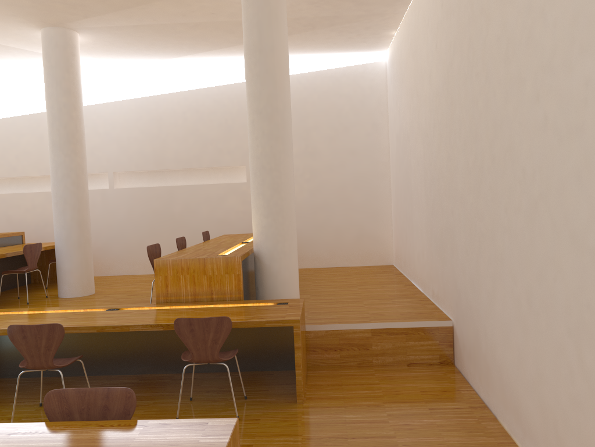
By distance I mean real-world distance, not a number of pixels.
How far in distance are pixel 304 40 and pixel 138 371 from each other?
4708 mm

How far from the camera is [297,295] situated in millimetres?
4956

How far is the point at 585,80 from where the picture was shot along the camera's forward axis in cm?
202

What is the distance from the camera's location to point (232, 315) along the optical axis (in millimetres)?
3823

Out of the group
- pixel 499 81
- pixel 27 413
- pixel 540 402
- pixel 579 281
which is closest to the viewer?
pixel 579 281

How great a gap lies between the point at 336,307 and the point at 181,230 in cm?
384

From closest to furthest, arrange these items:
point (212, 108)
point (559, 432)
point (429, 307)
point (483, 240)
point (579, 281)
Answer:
point (579, 281) → point (559, 432) → point (483, 240) → point (429, 307) → point (212, 108)

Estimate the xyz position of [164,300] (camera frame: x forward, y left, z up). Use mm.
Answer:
(4458, 1154, -661)

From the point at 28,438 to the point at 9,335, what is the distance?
1807mm

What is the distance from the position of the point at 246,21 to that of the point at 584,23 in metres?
3.40

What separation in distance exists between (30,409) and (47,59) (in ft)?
14.0

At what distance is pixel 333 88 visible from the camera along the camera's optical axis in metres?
7.91

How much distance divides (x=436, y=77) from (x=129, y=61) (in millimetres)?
4980

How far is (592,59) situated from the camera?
1963 millimetres

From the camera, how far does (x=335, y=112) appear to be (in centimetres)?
792

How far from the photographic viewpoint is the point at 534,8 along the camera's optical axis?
8.06 ft

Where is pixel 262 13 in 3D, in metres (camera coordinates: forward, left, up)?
(4.72, 0.32, 1.92)

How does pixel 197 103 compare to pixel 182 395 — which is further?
pixel 197 103

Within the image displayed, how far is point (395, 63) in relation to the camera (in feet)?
22.7

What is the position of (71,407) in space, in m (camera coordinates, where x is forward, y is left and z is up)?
(2.14, 0.94, -0.76)

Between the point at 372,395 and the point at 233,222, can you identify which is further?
the point at 233,222

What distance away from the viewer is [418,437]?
3059 millimetres

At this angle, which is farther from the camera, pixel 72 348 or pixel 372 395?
pixel 72 348
